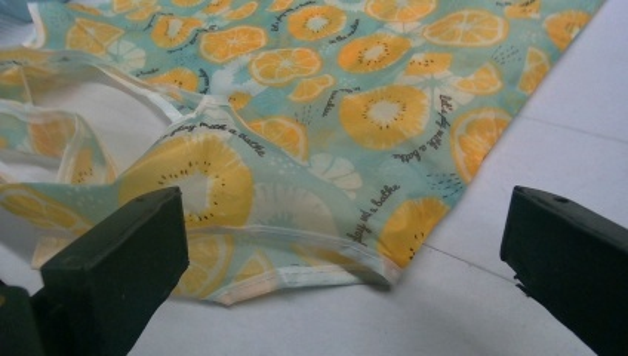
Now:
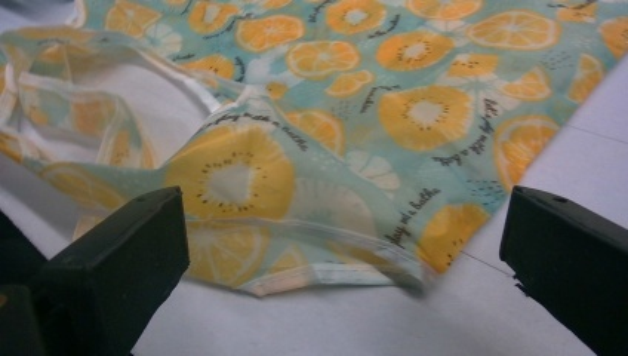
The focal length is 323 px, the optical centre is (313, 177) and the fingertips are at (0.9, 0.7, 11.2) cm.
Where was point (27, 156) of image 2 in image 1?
out of view
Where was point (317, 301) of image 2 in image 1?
[286, 306]
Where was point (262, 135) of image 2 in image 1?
[219, 143]
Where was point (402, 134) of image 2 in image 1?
[362, 134]
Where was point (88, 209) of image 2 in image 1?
[46, 231]
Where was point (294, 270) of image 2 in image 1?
[260, 276]
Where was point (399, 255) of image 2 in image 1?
[361, 253]
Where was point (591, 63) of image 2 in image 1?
[538, 55]
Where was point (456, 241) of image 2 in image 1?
[418, 234]
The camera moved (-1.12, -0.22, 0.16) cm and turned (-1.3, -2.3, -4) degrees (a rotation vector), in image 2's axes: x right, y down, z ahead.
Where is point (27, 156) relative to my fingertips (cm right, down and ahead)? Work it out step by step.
Same point in image 1: out of view, so can't triangulate
Depth ≈ 17.5 cm
Right of the camera ≈ -15.7 cm
Down from the camera ≈ -1.1 cm
Offset = (right, down, depth) - fingertips = (-15.7, -1.1, 17.5) - (0.9, 0.7, 11.2) = (-16.6, -1.8, 6.3) cm
Between the fingers? no
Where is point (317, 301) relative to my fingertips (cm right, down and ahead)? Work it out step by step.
Same point in image 1: (286, 306)
Lens distortion: small
Without the rotation = (286, 306) rotated by (1.3, 2.3, 4) degrees = (291, 295)
Parallax in x = 291 - 317 = -26 px
Pixels from centre = 291 - 313 = -22 px
Depth = (focal length · move right - pixels from centre · move ahead) / parallax = (323 · (-1.12) - (-22) · 0.16) / (-26) = (-361.76 - (-3.52)) / (-26) = -358.24 / (-26) = 13.8 cm
Right of the camera = (x - centre x) · depth / focal length = (317 - 313) · 13.8 / 323 = 0.2 cm
Down from the camera = (y - centre y) · depth / focal length = (301 - 177) · 13.8 / 323 = 5.3 cm
Offset = (right, down, depth) - fingertips = (0.2, 5.3, 13.8) - (0.9, 0.7, 11.2) = (-0.7, 4.6, 2.6) cm
Between the fingers? no
